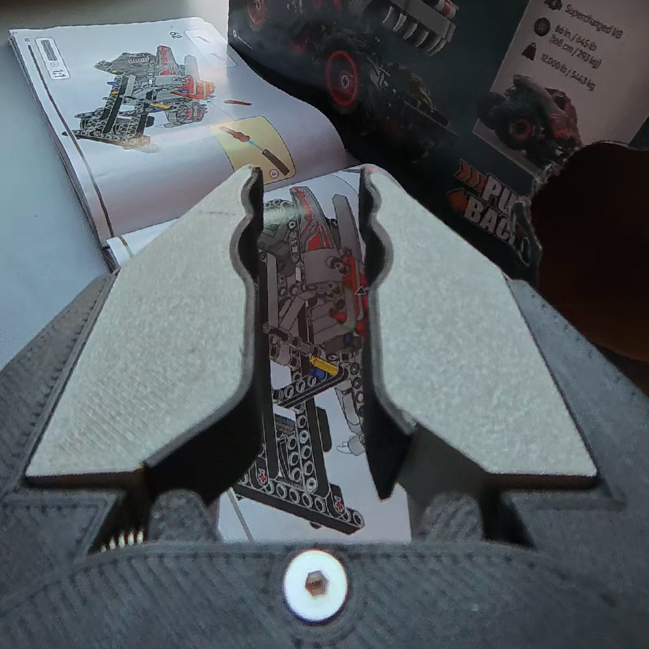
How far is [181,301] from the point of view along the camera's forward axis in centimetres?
8.9

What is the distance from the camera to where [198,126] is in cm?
24.9

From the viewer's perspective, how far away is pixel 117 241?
0.210m

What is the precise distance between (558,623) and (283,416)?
0.142m

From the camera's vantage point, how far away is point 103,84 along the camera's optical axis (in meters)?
0.276

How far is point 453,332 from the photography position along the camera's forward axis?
3.38 inches

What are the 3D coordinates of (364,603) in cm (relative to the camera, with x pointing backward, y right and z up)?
(-5.5, 0.4, -2.5)

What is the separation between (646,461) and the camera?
0.231 feet

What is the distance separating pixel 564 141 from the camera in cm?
18.3

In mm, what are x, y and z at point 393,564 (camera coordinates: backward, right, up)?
(-57, 6, -22)

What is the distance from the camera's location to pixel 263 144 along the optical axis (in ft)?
0.800

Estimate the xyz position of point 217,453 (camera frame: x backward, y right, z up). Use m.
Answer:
(-0.074, -0.014, -0.016)

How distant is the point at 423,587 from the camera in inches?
2.20
